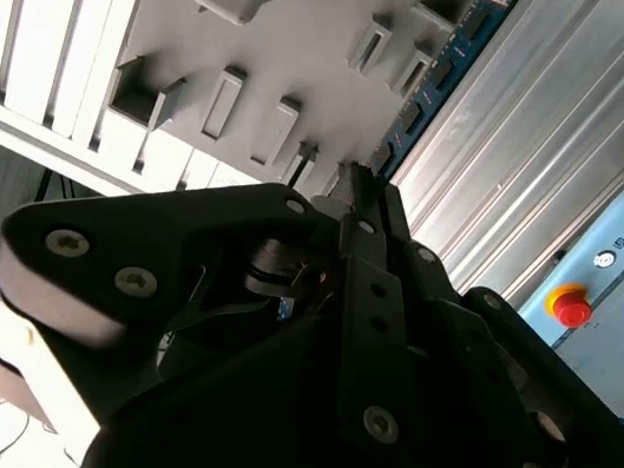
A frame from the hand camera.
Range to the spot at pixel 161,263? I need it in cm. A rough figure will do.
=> 8cm.
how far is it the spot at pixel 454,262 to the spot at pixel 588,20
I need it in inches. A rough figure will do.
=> 9in.
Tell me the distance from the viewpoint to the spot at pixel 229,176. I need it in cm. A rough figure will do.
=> 41cm.
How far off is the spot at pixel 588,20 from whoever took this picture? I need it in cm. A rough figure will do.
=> 32cm.
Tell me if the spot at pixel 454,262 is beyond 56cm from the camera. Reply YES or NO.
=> NO.
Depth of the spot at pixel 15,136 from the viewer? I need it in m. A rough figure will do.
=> 0.40m.
